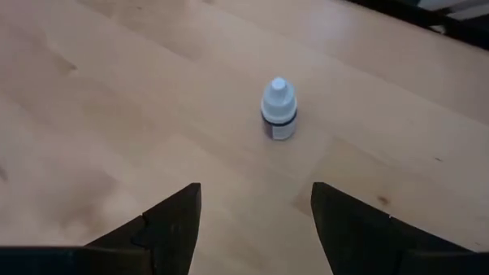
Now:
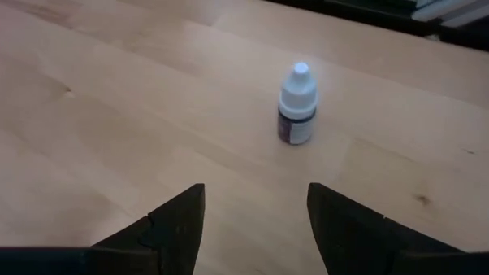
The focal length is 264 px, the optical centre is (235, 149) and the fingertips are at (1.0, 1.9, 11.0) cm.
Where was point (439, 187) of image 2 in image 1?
[400, 191]
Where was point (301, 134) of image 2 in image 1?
[283, 133]
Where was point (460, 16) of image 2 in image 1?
[470, 9]
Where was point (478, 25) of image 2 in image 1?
[486, 19]
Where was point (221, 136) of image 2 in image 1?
[212, 126]
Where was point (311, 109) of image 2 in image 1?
[290, 116]
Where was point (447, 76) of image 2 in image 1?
[441, 76]
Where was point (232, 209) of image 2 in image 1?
[219, 197]
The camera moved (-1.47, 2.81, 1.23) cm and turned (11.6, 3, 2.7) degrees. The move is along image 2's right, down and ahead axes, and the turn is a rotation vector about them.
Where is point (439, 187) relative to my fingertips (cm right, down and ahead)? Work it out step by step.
Same point in image 1: (400, 191)
Lens distortion: small
Corrected for the turn = (400, 191) rotated by (-11.6, -3, -2.7) degrees = (392, 238)
Disparity in y = 238 - 187 = 51 px
Pixels from centre = 238 - 149 = 89 px
Depth = (focal length * move down - pixels from centre * move ahead) / disparity = (264 * 2.81 - 89 * 1.23) / 51 = (741.84 - 109.47) / 51 = 632.37 / 51 = 12.4 cm
Right of the camera = (x - centre x) * depth / focal length = (439 - 235) * 12.4 / 264 = 9.6 cm
Down from the camera = (y - centre y) * depth / focal length = (187 - 149) * 12.4 / 264 = 1.8 cm
From the fingertips = (right, down, depth) - fingertips = (9.6, 1.8, 12.4) - (1.0, 1.9, 11.0) = (8.6, -0.1, 1.4) cm
Between the fingers? no
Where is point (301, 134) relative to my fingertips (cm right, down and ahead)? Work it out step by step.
Same point in image 1: (283, 133)
Lens distortion: small
Corrected for the turn = (283, 133) rotated by (-11.6, -3, -2.7) degrees = (270, 185)
Disparity in y = 185 - 134 = 51 px
Pixels from centre = 185 - 149 = 36 px
Depth = (focal length * move down - pixels from centre * move ahead) / disparity = (264 * 2.81 - 36 * 1.23) / 51 = (741.84 - 44.28) / 51 = 697.56 / 51 = 13.7 cm
Right of the camera = (x - centre x) * depth / focal length = (301 - 235) * 13.7 / 264 = 3.4 cm
Down from the camera = (y - centre y) * depth / focal length = (134 - 149) * 13.7 / 264 = -0.8 cm
From the fingertips = (right, down, depth) - fingertips = (3.4, -0.8, 13.7) - (1.0, 1.9, 11.0) = (2.4, -2.7, 2.7) cm
Between the fingers? no
